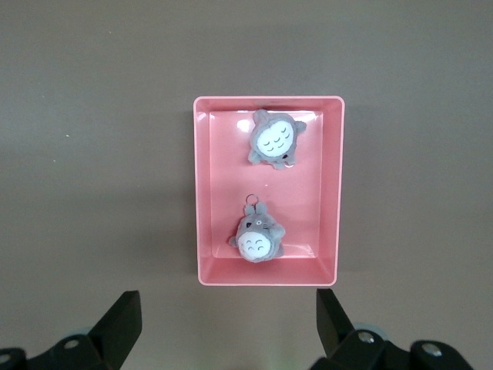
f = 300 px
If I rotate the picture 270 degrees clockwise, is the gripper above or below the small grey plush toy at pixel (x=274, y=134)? Below.
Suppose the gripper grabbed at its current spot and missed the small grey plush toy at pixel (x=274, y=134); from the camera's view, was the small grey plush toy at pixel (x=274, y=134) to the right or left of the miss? Right.
